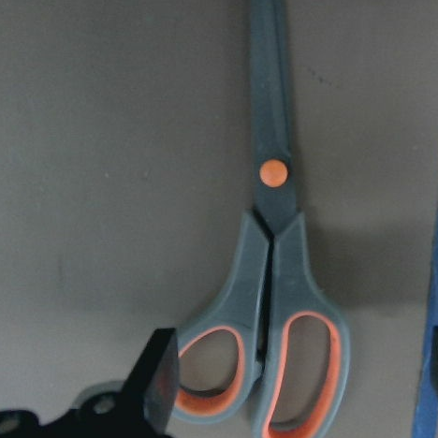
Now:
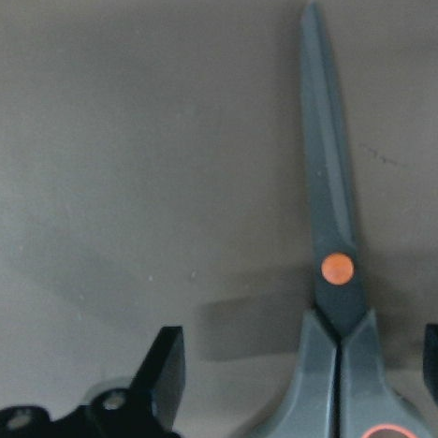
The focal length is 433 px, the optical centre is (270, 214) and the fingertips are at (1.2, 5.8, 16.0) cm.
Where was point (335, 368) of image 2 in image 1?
[267, 261]
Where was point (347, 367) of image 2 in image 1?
[277, 260]
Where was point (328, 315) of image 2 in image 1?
[263, 215]
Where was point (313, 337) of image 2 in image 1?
[249, 234]
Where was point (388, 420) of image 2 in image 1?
[310, 308]
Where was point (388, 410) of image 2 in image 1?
[310, 299]
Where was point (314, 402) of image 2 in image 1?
[247, 290]
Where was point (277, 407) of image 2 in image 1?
[216, 295]
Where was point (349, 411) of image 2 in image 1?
[277, 298]
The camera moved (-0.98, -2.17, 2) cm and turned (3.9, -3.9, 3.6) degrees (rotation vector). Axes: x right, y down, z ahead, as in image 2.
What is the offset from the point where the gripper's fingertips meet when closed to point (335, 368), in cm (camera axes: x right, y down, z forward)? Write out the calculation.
Same point in image 1: (267, 261)
Lens distortion: small
With the camera's turn undone = (267, 261) rotated by (-3.9, 3.9, -3.6) degrees = (301, 290)
Shift in y = 290 − 368 = -78 px
Pixels from centre = 290 − 214 = 76 px
Depth = (focal length × move down − pixels from centre × move ahead) ÷ shift = (433 × (-2.17) − 76 × 2) ÷ (-78) = (-939.61 − 152) ÷ (-78) = -1091.61 ÷ (-78) = 14.0 cm
Right of the camera = (x − centre x) × depth ÷ focal length = (335 − 270) × 14.0 ÷ 433 = 2.1 cm
Down from the camera = (y − centre y) × depth ÷ focal length = (368 − 214) × 14.0 ÷ 433 = 5.0 cm
From the fingertips = (right, down, depth) − fingertips = (2.1, 5.0, 14.0) − (1.2, 5.8, 16.0) = (0.9, -0.8, -2.0) cm
Is that point where the fingertips would close? maybe
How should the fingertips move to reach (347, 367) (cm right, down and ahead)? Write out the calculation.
Same point in image 1: (277, 260)
Lens distortion: small
With the camera's turn undone = (277, 260) rotated by (-3.9, 3.9, -3.6) degrees = (311, 289)
Shift in y = 289 − 367 = -78 px
Pixels from centre = 289 − 214 = 75 px
Depth = (focal length × move down − pixels from centre × move ahead) ÷ shift = (433 × (-2.17) − 75 × 2) ÷ (-78) = (-939.61 − 150) ÷ (-78) = -1089.61 ÷ (-78) = 14.0 cm
Right of the camera = (x − centre x) × depth ÷ focal length = (347 − 270) × 14.0 ÷ 433 = 2.5 cm
Down from the camera = (y − centre y) × depth ÷ focal length = (367 − 214) × 14.0 ÷ 433 = 4.9 cm
From the fingertips = (right, down, depth) − fingertips = (2.5, 4.9, 14.0) − (1.2, 5.8, 16.0) = (1.3, -0.9, -2.0) cm
Is that point where the fingertips would close? maybe
